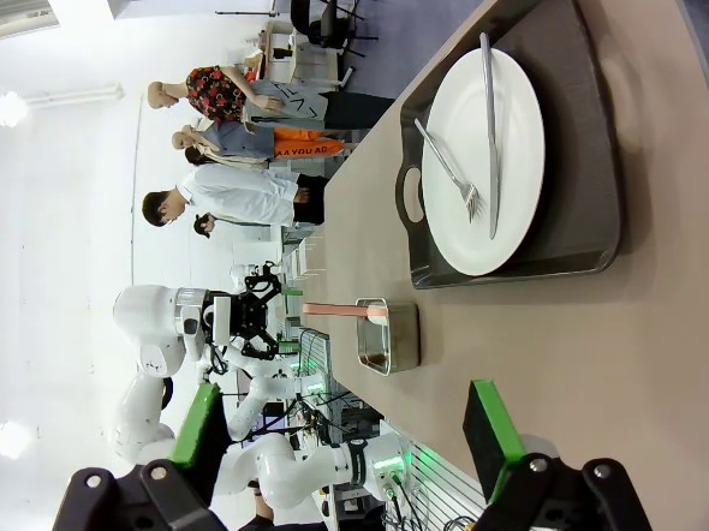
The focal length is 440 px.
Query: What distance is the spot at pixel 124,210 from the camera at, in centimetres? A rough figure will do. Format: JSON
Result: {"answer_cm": 397}
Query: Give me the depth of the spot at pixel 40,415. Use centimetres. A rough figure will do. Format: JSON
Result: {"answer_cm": 352}
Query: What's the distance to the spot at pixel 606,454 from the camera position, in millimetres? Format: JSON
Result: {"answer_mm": 309}
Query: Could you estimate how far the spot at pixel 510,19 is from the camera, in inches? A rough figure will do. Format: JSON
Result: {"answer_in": 16}
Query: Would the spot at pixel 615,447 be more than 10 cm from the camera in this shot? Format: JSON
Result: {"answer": true}
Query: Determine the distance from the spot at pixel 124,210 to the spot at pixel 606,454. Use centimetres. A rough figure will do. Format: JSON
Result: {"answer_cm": 451}
